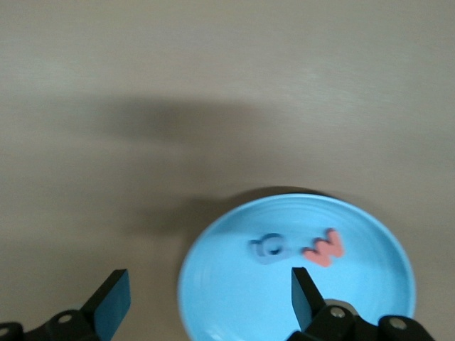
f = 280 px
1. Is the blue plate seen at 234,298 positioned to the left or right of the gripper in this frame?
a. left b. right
b
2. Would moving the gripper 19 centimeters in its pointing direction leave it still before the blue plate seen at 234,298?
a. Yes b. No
b
